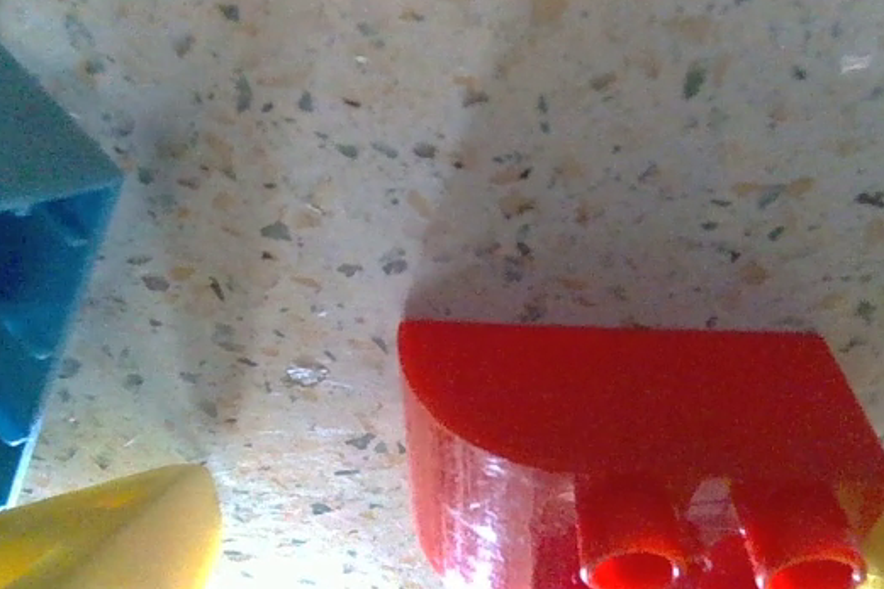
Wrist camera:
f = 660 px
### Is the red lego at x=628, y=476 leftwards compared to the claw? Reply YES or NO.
NO

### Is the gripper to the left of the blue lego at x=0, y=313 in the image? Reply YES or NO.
NO

